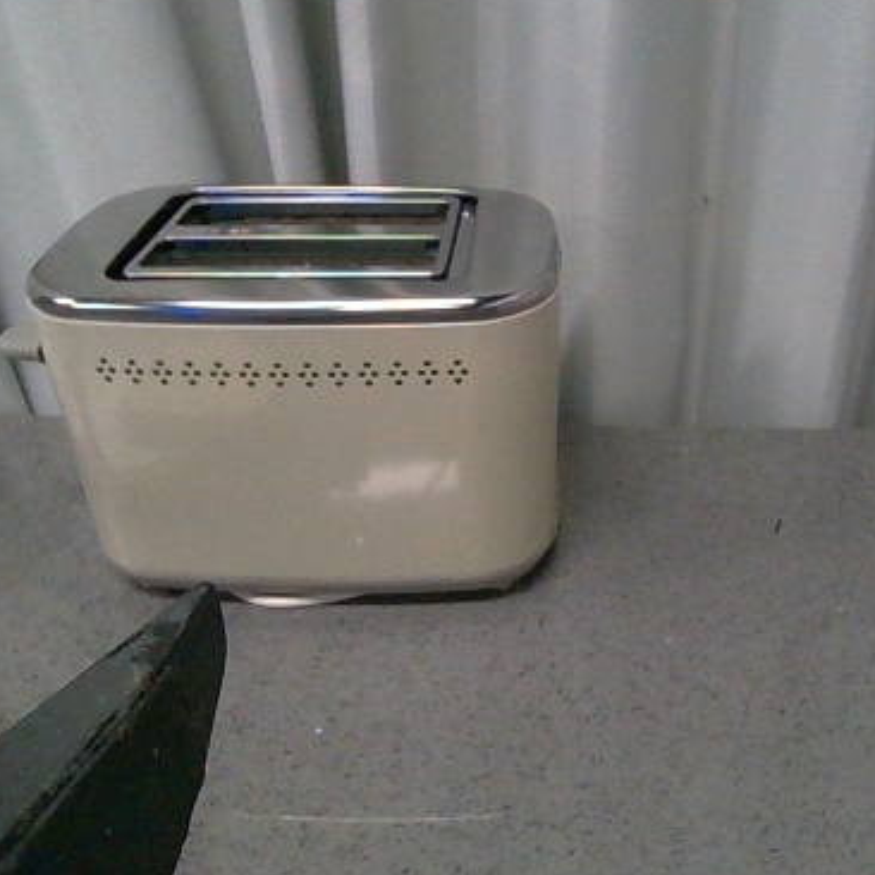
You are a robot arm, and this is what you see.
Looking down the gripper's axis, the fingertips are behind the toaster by 0.303 m.
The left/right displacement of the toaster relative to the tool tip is 0.104 m left.
